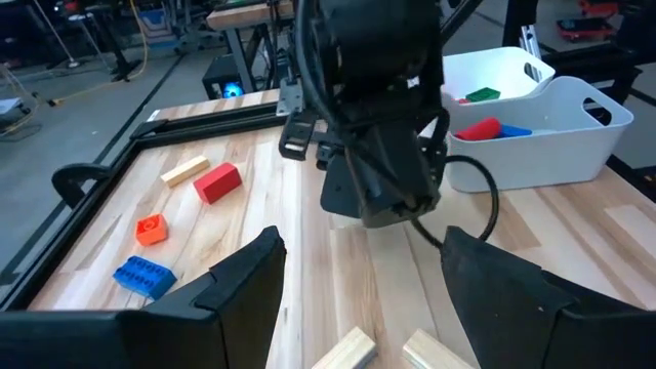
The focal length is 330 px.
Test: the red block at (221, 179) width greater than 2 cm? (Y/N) Y
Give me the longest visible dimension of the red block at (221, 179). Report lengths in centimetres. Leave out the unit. 6.5
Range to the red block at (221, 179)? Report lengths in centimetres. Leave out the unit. 48.7
